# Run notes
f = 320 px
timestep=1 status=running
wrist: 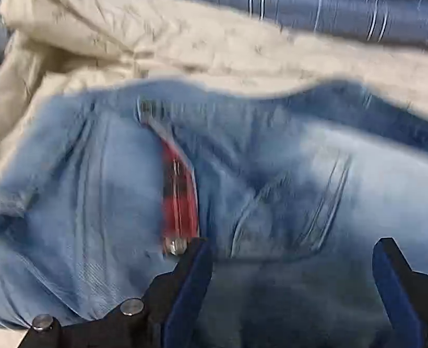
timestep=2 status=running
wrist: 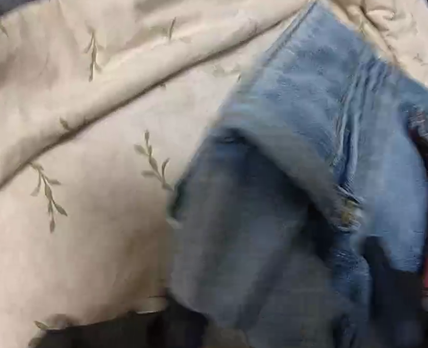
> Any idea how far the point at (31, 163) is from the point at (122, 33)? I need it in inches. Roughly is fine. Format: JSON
{"estimate_in": 3}
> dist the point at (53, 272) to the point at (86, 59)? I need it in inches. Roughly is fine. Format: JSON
{"estimate_in": 4}
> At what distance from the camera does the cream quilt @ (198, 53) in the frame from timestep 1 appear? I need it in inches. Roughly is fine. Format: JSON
{"estimate_in": 14}
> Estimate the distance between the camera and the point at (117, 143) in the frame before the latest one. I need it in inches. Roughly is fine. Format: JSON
{"estimate_in": 7}
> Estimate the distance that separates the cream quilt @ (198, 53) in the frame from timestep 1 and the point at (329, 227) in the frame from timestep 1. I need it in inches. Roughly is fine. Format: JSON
{"estimate_in": 10}
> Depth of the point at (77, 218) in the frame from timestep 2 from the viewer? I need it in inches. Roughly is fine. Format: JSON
{"estimate_in": 4}
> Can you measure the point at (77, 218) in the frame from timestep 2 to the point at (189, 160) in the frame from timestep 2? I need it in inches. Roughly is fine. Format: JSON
{"estimate_in": 2}
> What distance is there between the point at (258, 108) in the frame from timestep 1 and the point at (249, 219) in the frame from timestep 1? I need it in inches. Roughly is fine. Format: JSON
{"estimate_in": 4}
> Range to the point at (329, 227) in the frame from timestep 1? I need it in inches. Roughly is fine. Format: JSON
{"estimate_in": 7}
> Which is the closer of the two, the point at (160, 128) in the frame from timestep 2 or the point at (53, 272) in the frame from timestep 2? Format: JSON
{"estimate": "point at (53, 272) in the frame from timestep 2"}
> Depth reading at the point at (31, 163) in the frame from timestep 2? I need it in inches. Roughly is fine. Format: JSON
{"estimate_in": 4}
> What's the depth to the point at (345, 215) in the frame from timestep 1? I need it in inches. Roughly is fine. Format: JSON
{"estimate_in": 7}
